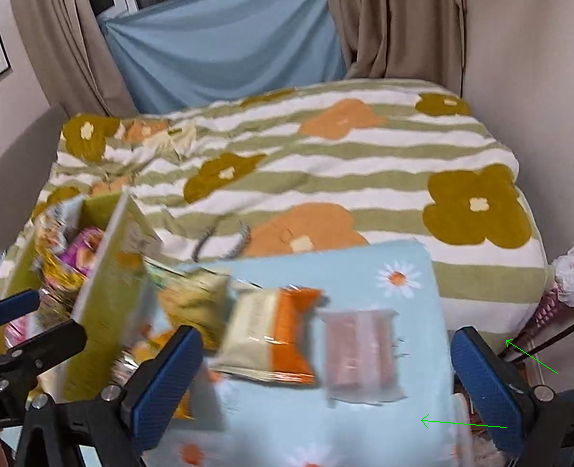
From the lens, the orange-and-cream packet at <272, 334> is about 27 centimetres away.
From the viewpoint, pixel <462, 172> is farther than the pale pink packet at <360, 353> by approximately 39 centimetres.
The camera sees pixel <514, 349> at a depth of 73 centimetres.
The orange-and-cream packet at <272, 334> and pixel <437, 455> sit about 20 centimetres from each other.
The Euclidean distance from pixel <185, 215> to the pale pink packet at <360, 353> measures 63 centimetres.
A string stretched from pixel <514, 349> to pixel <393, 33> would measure 134 centimetres.
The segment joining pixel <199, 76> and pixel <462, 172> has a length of 139 centimetres.
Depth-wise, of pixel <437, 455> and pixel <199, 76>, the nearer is pixel <437, 455>.
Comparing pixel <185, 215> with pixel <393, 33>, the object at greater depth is pixel <393, 33>.
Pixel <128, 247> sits 36 centimetres from the camera.
